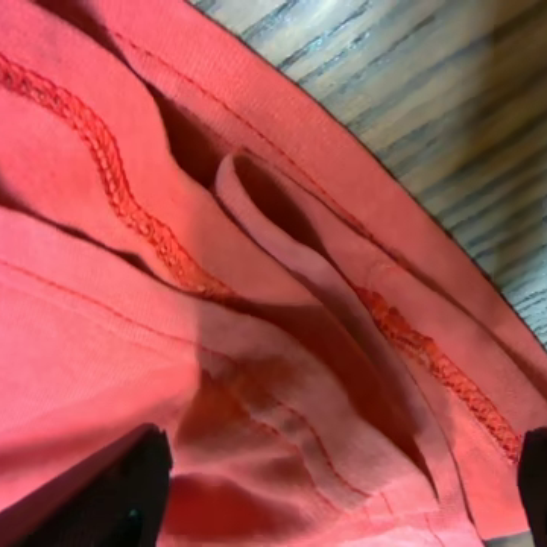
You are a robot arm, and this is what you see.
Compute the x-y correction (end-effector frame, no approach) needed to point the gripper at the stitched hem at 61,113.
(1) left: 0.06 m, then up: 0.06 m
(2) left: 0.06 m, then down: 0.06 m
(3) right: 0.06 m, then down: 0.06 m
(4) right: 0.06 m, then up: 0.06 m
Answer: 1
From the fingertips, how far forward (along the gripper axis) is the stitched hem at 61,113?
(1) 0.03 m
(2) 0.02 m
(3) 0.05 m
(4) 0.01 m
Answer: 1
